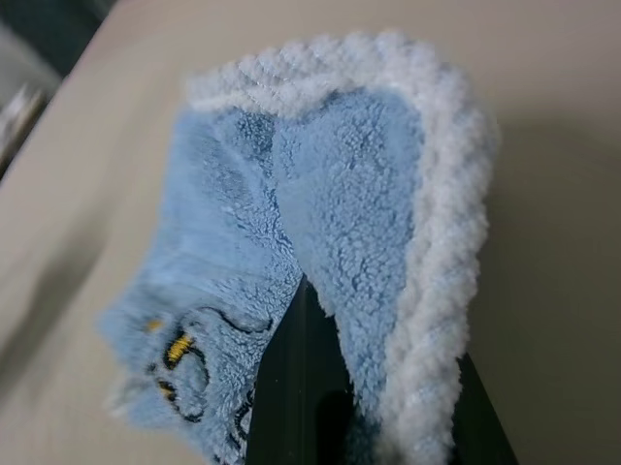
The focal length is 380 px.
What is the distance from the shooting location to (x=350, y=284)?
0.208 ft

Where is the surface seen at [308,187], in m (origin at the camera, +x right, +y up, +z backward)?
(0.001, 0.009, -0.073)

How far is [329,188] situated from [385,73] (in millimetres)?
22

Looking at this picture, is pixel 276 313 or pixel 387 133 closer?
pixel 387 133

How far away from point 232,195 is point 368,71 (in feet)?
0.197

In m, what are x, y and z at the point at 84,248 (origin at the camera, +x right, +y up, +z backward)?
(-0.175, -0.013, -0.302)

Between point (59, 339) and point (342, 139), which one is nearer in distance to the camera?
point (342, 139)

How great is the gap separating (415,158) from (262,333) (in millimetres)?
63

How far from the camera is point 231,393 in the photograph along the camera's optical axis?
9.6 centimetres

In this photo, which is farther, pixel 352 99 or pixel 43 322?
pixel 43 322

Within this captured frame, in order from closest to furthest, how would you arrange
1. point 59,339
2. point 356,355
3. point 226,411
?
1. point 356,355
2. point 226,411
3. point 59,339

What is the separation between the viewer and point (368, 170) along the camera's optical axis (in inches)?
2.61

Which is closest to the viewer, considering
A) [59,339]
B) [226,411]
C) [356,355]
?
[356,355]

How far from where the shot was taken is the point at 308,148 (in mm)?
76

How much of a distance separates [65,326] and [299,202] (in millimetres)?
262

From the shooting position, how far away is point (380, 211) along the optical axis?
6.4 cm

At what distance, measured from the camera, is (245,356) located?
0.099m

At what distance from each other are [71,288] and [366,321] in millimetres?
292

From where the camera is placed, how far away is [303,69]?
3.05 inches

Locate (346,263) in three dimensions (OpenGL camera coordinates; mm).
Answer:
(7, -5, -65)

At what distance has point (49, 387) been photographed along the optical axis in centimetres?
24.2

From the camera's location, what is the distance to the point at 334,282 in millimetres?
65

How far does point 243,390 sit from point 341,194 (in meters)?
0.057
